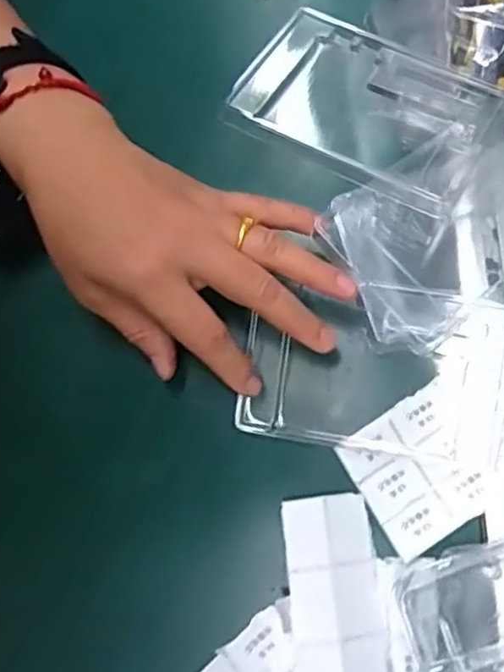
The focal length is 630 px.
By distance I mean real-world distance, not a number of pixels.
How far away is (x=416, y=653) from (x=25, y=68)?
1.113ft

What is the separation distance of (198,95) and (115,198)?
16.5 centimetres

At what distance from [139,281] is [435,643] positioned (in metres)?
0.22

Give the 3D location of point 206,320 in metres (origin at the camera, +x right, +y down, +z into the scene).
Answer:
(-0.020, -0.008, 0.295)

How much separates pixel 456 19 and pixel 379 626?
31.4cm

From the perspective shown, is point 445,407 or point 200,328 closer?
point 200,328

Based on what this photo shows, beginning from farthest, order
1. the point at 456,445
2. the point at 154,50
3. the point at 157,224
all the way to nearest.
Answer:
1. the point at 154,50
2. the point at 456,445
3. the point at 157,224

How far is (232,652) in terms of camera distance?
1.058 feet

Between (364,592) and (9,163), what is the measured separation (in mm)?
266

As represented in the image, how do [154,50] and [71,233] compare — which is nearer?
[71,233]

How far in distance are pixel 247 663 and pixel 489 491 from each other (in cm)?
14.3

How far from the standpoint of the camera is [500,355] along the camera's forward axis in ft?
1.07

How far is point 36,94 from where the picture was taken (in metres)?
0.31

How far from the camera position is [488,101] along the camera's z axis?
31.5cm

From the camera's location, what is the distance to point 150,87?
0.43 metres

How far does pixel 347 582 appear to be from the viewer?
0.31m

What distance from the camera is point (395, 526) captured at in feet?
1.03

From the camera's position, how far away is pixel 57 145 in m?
0.30

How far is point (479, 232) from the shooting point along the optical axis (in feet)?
1.15

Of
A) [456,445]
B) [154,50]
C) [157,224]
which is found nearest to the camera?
[157,224]

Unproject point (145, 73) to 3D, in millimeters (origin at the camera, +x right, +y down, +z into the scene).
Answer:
(-71, -180, 426)

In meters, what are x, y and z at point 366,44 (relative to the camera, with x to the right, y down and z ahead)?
(0.063, -0.162, 0.329)

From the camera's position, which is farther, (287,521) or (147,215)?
(287,521)
